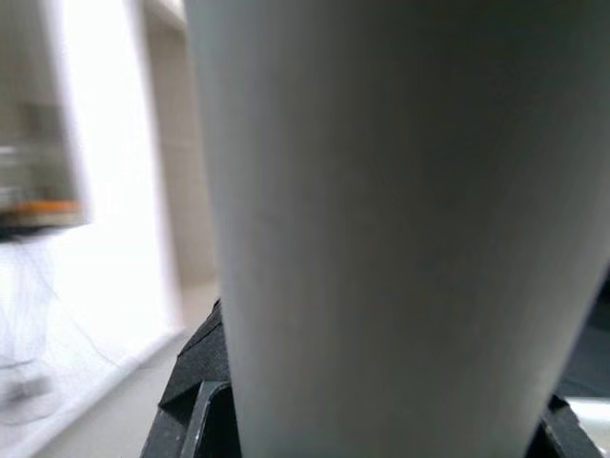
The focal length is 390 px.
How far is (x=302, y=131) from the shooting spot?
44 mm

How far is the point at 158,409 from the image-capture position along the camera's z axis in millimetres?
63

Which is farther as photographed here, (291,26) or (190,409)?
(190,409)

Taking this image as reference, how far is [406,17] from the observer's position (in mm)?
38

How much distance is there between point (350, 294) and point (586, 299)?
0.114 ft

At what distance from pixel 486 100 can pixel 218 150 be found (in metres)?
0.032

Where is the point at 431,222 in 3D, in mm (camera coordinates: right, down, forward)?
(15, 0, 44)

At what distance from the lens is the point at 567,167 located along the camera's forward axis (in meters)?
0.043

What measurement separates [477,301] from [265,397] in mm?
35

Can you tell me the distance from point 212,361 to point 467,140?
55mm

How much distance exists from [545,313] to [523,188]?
0.065 ft

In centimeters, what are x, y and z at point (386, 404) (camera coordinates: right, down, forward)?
(1.2, 2.6, 5.6)

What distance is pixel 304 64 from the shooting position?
42mm

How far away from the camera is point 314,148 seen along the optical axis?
44mm

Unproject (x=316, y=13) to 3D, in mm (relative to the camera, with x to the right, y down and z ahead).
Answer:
(1, -22, 40)

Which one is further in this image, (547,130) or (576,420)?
(576,420)

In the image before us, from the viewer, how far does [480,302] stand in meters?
0.049

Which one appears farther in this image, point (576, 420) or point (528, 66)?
point (576, 420)

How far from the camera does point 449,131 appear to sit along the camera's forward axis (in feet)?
0.135

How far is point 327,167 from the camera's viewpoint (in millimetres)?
44

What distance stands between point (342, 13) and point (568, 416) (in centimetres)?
7.1
